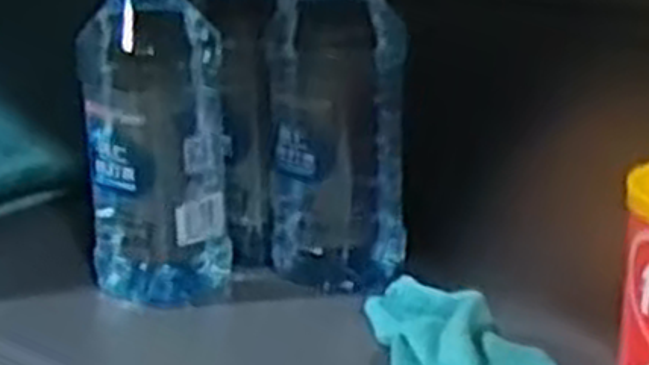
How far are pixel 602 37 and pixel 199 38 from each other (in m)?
0.444

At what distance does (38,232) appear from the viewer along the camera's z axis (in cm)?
71.0

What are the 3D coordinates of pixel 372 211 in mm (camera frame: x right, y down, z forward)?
(23, 14, 590)

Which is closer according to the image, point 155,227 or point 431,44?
point 155,227

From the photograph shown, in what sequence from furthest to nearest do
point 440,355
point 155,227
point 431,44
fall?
point 431,44
point 155,227
point 440,355

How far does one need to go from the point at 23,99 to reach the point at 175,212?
18.6 cm

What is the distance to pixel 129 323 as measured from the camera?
1.977ft

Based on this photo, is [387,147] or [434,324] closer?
[434,324]

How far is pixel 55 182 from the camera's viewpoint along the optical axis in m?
0.720

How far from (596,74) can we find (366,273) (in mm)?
401

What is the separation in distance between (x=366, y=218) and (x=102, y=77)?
144mm

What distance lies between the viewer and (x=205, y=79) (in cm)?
57.2

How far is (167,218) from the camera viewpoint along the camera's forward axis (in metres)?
0.556

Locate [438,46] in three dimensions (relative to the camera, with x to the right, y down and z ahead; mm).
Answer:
(83, -99, 877)

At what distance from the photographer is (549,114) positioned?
0.925 metres

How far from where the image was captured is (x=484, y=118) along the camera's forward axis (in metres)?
0.909

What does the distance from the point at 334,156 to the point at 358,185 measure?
1.9 cm

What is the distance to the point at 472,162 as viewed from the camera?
907 millimetres

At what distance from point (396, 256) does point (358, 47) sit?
0.359 feet

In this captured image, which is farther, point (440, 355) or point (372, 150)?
point (372, 150)

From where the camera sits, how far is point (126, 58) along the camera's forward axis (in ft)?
1.818

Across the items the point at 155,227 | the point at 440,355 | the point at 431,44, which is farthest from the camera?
the point at 431,44

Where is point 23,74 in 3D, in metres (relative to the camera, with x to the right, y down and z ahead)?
(-0.175, -0.063, 0.692)
